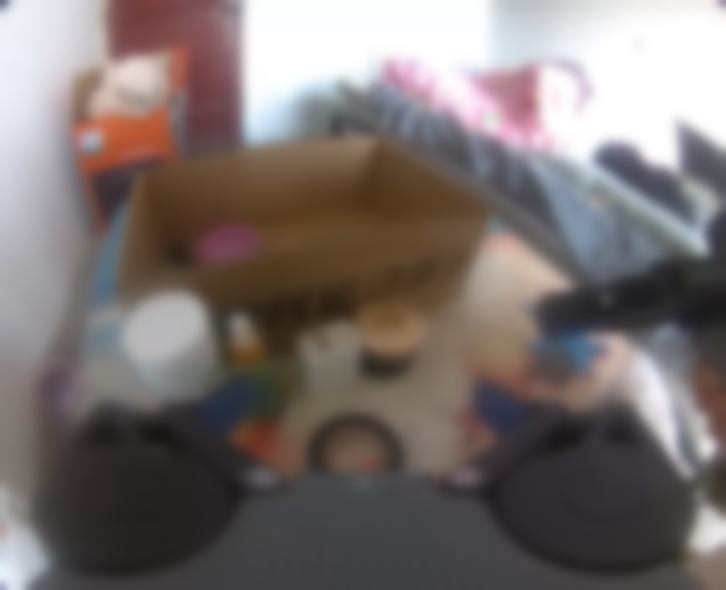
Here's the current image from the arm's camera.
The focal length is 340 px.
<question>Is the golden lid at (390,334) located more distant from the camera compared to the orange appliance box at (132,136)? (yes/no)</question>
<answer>no</answer>
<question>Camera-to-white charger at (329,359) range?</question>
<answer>22.8 cm</answer>
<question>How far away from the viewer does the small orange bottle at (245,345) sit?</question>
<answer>18.5 cm</answer>
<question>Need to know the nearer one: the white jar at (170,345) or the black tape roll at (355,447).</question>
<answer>the white jar</answer>
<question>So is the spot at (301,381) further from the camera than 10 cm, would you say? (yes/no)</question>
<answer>yes</answer>
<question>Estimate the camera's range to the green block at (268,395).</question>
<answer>21.2 cm</answer>
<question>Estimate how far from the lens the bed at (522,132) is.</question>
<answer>70.9 cm</answer>
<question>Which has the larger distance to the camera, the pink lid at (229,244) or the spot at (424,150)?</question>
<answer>the spot at (424,150)</answer>
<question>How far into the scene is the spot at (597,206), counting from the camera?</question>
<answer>43.5 cm</answer>
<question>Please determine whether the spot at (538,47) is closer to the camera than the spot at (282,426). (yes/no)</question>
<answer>no</answer>
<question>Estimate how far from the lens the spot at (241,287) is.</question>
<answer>20.8 cm</answer>
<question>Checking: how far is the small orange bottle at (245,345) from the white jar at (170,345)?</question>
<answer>4.6 cm</answer>
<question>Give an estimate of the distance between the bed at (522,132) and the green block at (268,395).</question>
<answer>83.0 cm</answer>
